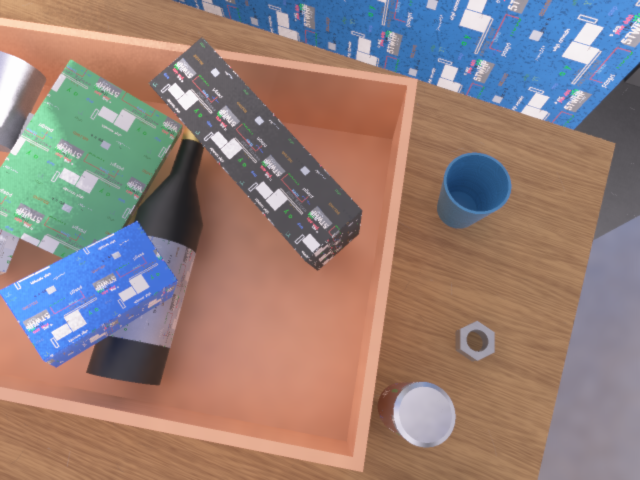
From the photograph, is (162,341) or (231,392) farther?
(231,392)

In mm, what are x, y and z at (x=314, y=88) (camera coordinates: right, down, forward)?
(-6, -178, 547)

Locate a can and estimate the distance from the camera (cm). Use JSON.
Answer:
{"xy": [417, 412], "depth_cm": 39.7}

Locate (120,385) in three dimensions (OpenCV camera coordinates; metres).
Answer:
(-0.228, 0.166, 0.531)

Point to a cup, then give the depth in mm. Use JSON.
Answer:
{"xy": [472, 189], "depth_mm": 583}

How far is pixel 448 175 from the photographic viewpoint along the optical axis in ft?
1.774

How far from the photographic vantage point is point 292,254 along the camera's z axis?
576 mm

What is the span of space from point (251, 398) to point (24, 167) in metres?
0.350

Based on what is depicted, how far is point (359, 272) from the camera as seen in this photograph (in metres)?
0.568

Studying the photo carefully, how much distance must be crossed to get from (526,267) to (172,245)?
16.59 inches

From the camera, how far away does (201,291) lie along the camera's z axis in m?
0.563

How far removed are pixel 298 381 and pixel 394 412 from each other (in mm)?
158

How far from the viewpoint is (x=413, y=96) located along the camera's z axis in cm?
50.6

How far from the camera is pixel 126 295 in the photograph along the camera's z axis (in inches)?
16.34

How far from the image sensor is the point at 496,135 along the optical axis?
2.054 ft

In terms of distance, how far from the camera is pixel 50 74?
2.043ft

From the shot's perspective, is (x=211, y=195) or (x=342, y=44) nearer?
(x=211, y=195)

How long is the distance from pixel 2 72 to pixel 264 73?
28.6cm

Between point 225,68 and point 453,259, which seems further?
point 453,259
